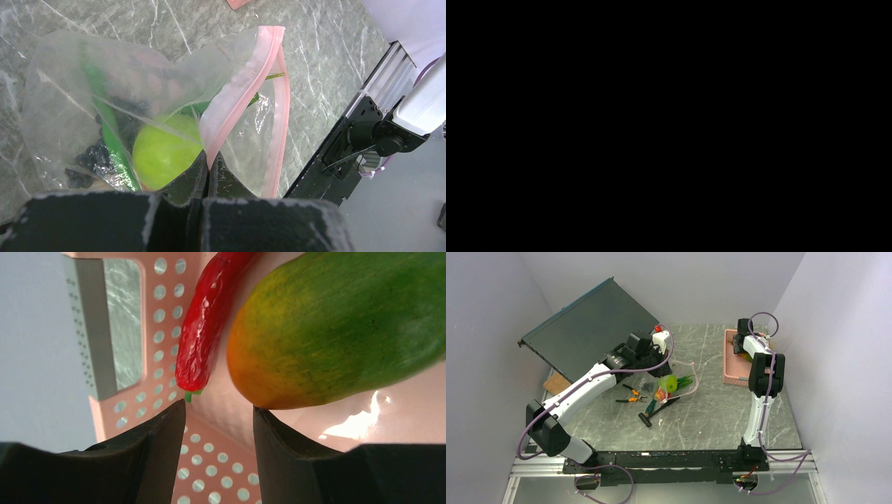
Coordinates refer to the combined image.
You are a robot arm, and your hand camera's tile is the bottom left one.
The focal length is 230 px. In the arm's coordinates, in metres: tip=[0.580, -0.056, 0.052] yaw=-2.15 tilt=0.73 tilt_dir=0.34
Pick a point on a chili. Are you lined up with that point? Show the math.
Chili: pixel (205, 331)
Spot straight below the gripper: (246, 385)
Offset right in the picture ≈ -0.023 m
Offset up in the picture ≈ 0.042 m
Picture right, in the arm's axes = (cos(yaw), sin(yaw)) = (cos(-2.15), sin(-2.15)) = (-0.547, -0.837)
Picture up, in the arm's axes = (-sin(yaw), cos(yaw)) = (0.837, -0.547)
Move = offset right × picture right + offset up × picture up = -0.023 × (-0.547, -0.837) + 0.042 × (0.837, -0.547) = (0.048, -0.004) m
Goal = tip + move = (0.580, -0.056) + (0.048, -0.004) = (0.628, -0.060) m
Length of the move = √(0.048² + (-0.004)²) = 0.048 m
Lined up (within 0.02 m)? 0.048 ≥ 0.02, so no
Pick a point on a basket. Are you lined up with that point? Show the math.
Basket: pixel (158, 320)
Spot straight below the gripper: (246, 385)
Offset right in the picture ≈ -0.050 m
Offset up in the picture ≈ 0.050 m
Picture right, in the arm's axes = (cos(yaw), sin(yaw)) = (cos(-2.15), sin(-2.15)) = (-0.547, -0.837)
Picture up, in the arm's axes = (-sin(yaw), cos(yaw)) = (0.837, -0.547)
Move = offset right × picture right + offset up × picture up = -0.050 × (-0.547, -0.837) + 0.050 × (0.837, -0.547) = (0.069, 0.014) m
Goal = tip + move = (0.580, -0.056) + (0.069, 0.014) = (0.649, -0.042) m
Length of the move = √(0.069² + 0.014²) = 0.070 m
Lined up (within 0.02 m)? 0.070 ≥ 0.02, so no
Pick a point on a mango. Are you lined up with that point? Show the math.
Mango: pixel (342, 336)
Spot straight below the gripper: (246, 385)
Offset right in the picture ≈ 0.064 m
Offset up in the picture ≈ 0.057 m
Picture right, in the arm's axes = (cos(yaw), sin(yaw)) = (cos(-2.15), sin(-2.15)) = (-0.547, -0.837)
Picture up, in the arm's axes = (-sin(yaw), cos(yaw)) = (0.837, -0.547)
Move = offset right × picture right + offset up × picture up = 0.064 × (-0.547, -0.837) + 0.057 × (0.837, -0.547) = (0.013, -0.085) m
Goal = tip + move = (0.580, -0.056) + (0.013, -0.085) = (0.593, -0.141) m
Length of the move = √(0.013² + (-0.085)²) = 0.086 m
Lined up (within 0.02 m)? 0.086 ≥ 0.02, so no
